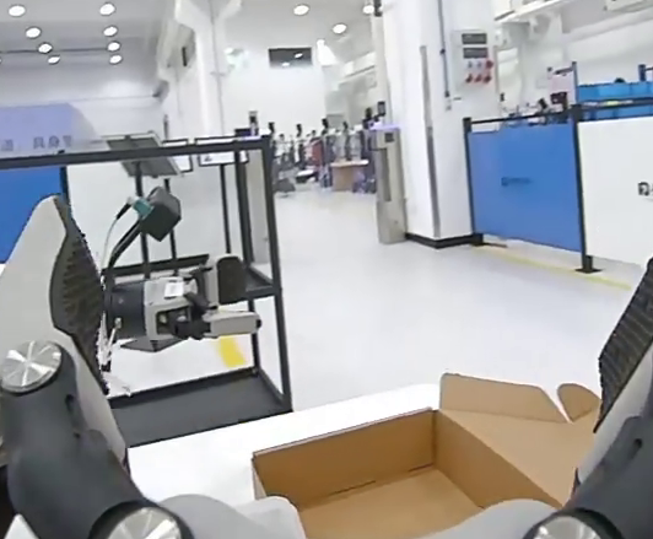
Question: Depth comparison between point (264, 397) and point (152, 66): which is farther?
Answer: Point (152, 66).

Question: Would point (270, 90) be farther from the viewpoint than point (589, 127)?
Answer: Yes.

Question: Depth to point (427, 510), please. Roughly is fine.
Answer: 0.6 meters.

Question: Tell me if point (246, 84) is beyond 2 meters from the camera.
Answer: Yes.

Question: distance camera point (298, 59)
Roughly is fine.
Answer: 5.1 meters.

Question: Measure how far point (246, 84) and point (427, 510) are from each other. Roughly is fine.
Answer: 4.8 meters.

